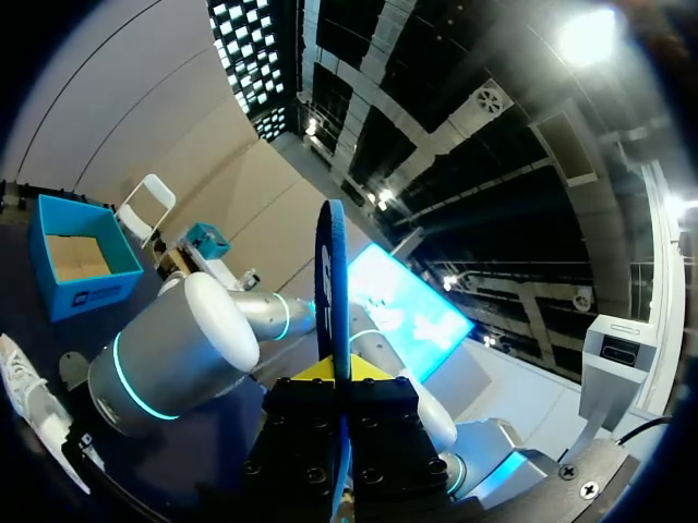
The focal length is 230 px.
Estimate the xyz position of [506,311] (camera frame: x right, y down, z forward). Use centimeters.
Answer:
(477.5, 131.7, 560.7)

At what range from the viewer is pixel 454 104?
2.99m

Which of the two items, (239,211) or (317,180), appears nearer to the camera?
(239,211)

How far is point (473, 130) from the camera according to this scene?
3.15 meters

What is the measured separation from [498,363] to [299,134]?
28.637 ft

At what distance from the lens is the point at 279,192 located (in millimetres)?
2260

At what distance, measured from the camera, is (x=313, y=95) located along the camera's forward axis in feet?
17.63

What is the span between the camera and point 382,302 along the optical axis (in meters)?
1.63

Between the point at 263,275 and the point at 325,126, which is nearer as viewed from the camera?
the point at 263,275

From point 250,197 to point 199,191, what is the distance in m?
0.74

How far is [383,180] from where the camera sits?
6.30 m

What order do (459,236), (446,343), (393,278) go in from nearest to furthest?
1. (446,343)
2. (393,278)
3. (459,236)

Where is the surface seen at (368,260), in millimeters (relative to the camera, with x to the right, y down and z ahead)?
(170, -48, 1823)

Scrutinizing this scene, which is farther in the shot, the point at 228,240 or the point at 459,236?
the point at 459,236

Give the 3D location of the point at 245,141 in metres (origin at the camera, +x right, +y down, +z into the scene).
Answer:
(-1.209, -1.515, 2.287)

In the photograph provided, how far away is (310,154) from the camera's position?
24.565 ft

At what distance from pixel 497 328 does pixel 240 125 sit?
332.21 inches

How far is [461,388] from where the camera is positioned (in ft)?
6.45

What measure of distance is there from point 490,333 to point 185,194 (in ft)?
29.17

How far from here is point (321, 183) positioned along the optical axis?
758.6cm

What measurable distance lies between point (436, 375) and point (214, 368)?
7.968 ft

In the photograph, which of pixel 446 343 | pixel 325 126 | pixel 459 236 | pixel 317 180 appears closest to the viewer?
pixel 446 343

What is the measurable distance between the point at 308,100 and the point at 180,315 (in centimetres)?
770.7
